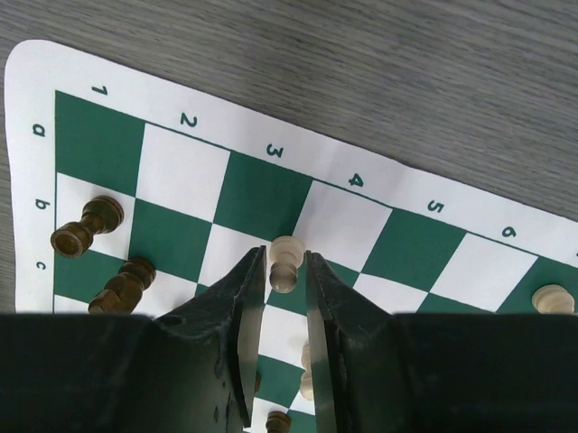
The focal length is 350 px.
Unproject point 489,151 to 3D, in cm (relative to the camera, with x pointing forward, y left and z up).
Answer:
(14.3, -8.1, 2.6)

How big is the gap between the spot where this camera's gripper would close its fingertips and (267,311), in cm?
5.0

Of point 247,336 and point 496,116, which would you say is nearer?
point 247,336

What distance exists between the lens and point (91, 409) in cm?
2.9

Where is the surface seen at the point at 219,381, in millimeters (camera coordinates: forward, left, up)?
(60, 12, -28)

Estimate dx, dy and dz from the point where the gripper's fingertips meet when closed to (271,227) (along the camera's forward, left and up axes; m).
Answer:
(0.014, 0.006, 0.013)

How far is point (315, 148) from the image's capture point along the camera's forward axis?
14.6 centimetres

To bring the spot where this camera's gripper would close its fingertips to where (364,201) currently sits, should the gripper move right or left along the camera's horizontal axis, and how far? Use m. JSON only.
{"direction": "right", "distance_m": 0.035}

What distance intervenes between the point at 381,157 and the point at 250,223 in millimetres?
65

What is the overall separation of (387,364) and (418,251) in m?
0.135

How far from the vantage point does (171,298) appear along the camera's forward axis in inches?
7.32

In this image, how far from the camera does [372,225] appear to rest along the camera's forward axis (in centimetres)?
16.0

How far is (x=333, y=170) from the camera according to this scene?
150 mm

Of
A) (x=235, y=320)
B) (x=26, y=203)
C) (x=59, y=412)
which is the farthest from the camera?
(x=26, y=203)

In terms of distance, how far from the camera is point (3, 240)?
0.178 m

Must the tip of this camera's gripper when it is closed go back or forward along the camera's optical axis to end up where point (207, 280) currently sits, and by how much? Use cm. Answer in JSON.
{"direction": "forward", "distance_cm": 3.0}

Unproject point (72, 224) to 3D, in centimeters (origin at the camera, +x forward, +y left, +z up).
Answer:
(14.1, 8.7, -0.3)

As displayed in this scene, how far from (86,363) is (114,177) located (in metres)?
0.142

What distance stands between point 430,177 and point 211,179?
93mm

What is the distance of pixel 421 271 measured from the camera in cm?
16.9

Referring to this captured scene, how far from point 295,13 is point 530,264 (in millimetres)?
151

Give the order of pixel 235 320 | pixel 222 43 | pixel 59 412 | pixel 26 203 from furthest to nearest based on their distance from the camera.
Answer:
pixel 26 203
pixel 222 43
pixel 235 320
pixel 59 412

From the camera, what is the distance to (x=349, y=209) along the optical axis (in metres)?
0.157

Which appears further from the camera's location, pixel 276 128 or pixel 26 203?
pixel 26 203

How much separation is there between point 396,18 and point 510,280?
0.129m

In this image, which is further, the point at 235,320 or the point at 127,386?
the point at 235,320

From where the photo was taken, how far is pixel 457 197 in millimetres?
151
